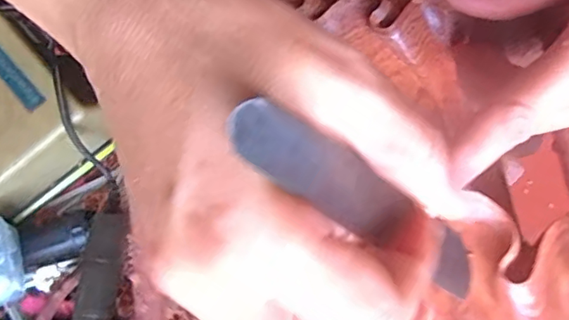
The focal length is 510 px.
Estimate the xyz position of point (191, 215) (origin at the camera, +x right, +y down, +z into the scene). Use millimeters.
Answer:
(-20, 12, 112)

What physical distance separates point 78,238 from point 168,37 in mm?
336

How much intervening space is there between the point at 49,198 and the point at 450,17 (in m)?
0.350

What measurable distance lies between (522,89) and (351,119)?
2.61 inches

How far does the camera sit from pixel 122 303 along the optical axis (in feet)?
1.369

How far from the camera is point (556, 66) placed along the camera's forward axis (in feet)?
0.502

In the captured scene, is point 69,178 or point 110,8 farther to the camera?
point 69,178

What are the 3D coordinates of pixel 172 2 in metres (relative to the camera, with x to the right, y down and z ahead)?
(-0.027, -0.038, 0.121)

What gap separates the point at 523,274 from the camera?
18.8cm

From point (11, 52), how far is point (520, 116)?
0.366 meters

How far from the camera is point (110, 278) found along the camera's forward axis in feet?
1.302

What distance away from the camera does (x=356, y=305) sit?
117 millimetres

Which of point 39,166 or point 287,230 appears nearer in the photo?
point 287,230

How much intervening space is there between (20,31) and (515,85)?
1.219 feet

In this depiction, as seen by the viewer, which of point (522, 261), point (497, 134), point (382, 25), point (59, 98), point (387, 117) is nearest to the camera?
point (387, 117)

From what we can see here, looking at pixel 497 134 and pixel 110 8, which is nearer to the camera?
pixel 110 8

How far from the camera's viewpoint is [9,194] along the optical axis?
392 mm

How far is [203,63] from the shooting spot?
116 mm

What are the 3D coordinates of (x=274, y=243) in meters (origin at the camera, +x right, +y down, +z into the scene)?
(-0.002, 0.018, 0.110)

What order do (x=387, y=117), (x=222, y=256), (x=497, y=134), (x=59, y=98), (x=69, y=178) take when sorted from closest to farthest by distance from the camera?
1. (x=222, y=256)
2. (x=387, y=117)
3. (x=497, y=134)
4. (x=59, y=98)
5. (x=69, y=178)

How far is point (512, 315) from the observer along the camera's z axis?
19.0cm

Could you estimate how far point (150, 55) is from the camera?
119 mm

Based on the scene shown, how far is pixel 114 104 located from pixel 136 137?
12mm
